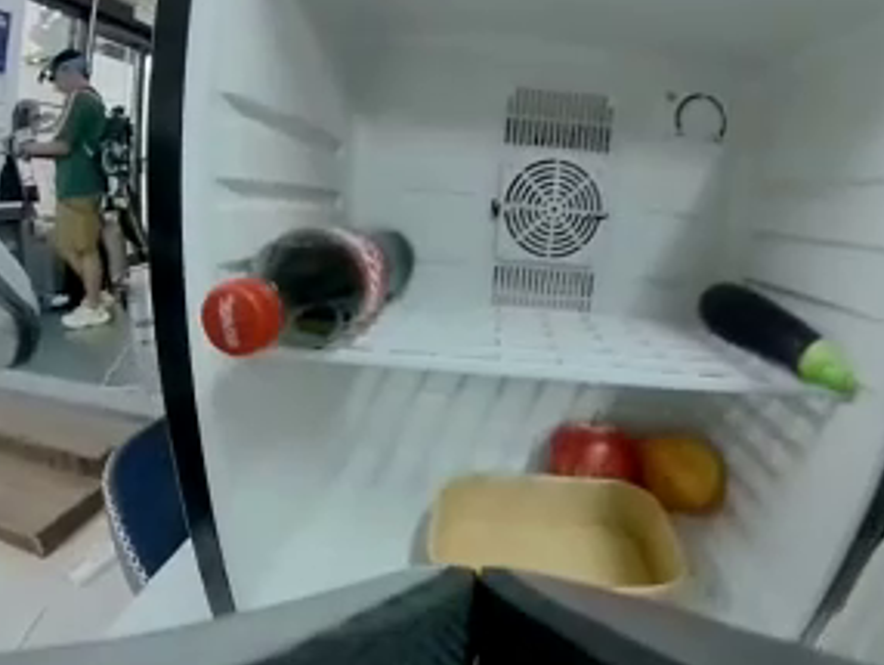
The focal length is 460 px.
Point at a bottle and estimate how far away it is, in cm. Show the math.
Position in the image: (313, 289)
Edges: (302, 230), (312, 347)
Size in pixels = sqrt((312 - 302)**2 + (347 - 230)**2) = 117 px
True size ~ 6.1 cm
Depth = focal length * true size / size in pixels = 460 * 6.1 / 117 = 24.0 cm
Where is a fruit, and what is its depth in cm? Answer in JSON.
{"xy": [684, 474], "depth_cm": 37.7}
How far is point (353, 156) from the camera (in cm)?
37.2
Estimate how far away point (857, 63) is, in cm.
22.4
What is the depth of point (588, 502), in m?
0.362
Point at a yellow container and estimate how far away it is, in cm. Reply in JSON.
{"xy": [582, 530], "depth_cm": 36.2}
